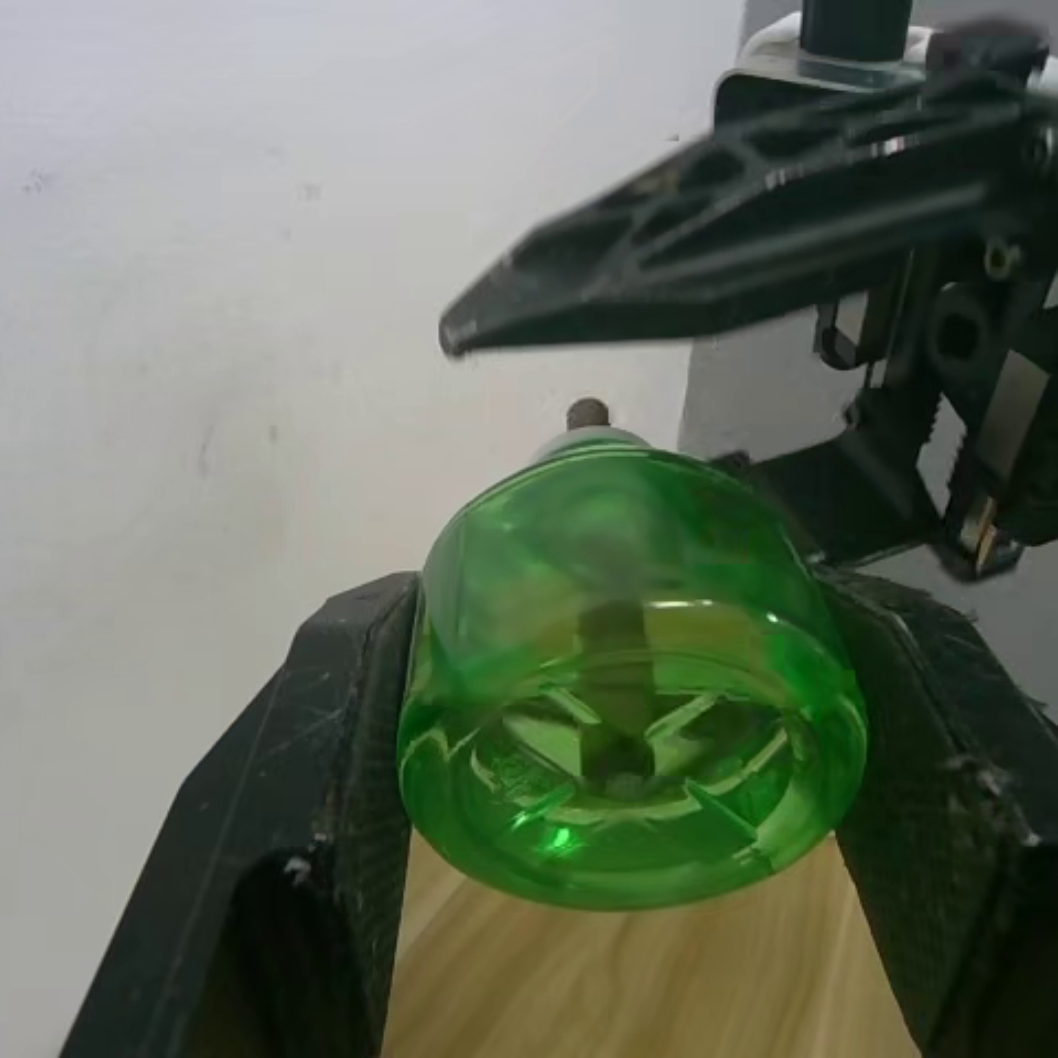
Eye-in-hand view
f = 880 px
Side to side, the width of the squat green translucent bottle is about 0.039 m.
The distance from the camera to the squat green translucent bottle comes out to 0.075 m.
